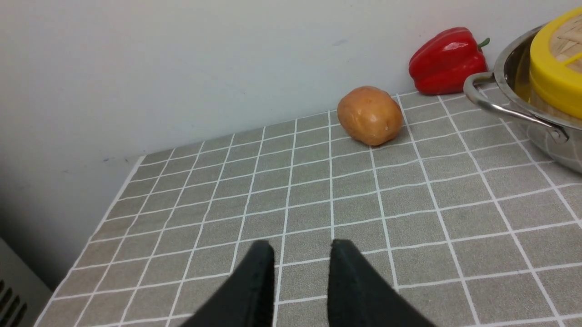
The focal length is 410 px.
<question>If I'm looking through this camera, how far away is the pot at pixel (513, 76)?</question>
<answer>About 403 millimeters.</answer>
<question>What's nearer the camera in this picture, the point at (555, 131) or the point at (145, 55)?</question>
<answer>The point at (555, 131).</answer>
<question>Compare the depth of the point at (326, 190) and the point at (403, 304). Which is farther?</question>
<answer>The point at (326, 190).</answer>
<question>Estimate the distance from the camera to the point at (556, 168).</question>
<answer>About 360 millimeters.</answer>
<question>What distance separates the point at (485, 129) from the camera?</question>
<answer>About 437 millimeters.</answer>
